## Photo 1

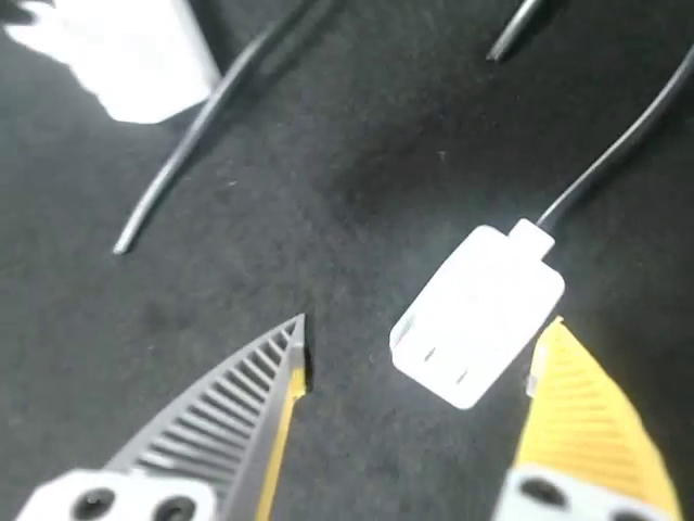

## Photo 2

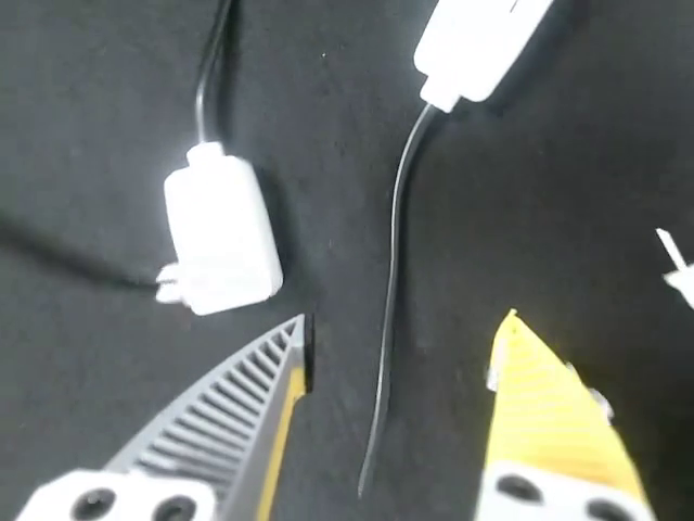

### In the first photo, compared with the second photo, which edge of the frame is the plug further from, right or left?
Left

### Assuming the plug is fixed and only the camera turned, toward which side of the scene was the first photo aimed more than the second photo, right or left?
Left

